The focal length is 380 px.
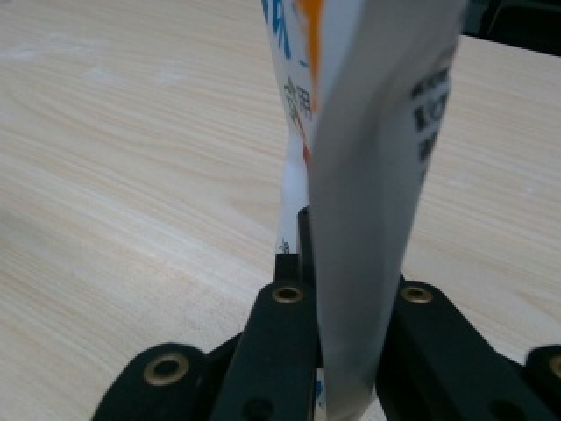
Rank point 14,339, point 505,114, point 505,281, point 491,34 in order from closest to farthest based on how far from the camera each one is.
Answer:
point 14,339, point 505,281, point 505,114, point 491,34

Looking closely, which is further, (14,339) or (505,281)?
(505,281)

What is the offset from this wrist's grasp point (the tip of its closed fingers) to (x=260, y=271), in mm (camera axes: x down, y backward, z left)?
(24, -78, 24)

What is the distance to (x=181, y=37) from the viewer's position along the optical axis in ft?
1.249

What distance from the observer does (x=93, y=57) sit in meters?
0.345

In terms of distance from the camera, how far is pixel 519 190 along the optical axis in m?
0.237

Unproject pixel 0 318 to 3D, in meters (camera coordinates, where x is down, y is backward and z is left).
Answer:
(0.047, -0.169, 0.121)

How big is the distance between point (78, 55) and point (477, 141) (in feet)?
1.131

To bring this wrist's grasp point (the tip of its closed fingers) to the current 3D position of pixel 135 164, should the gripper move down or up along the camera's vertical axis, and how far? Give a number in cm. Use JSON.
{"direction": "up", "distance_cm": 3.6}

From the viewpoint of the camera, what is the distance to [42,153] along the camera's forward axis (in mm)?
248

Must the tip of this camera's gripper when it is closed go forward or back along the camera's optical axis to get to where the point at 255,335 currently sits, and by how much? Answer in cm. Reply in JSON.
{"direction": "back", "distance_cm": 4.8}

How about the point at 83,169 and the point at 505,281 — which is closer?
the point at 505,281

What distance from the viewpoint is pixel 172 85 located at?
1.031ft

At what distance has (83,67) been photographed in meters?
0.331

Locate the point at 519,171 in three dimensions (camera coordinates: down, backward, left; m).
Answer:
(-0.027, -0.251, -0.163)

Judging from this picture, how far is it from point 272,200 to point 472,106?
0.204m

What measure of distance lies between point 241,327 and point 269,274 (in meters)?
0.030

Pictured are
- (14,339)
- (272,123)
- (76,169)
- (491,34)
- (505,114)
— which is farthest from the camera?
(491,34)

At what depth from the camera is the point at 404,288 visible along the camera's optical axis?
0.252 ft

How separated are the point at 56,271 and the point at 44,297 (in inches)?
0.57

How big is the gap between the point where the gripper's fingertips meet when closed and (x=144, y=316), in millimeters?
103

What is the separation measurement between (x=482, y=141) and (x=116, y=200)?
0.253 meters

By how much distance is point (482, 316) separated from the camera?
175mm

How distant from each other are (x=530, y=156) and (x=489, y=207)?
0.239 feet

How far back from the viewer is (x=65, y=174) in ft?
0.771

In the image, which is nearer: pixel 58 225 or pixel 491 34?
pixel 58 225

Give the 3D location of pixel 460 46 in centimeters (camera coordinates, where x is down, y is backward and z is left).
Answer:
(-17.6, -39.9, -19.4)
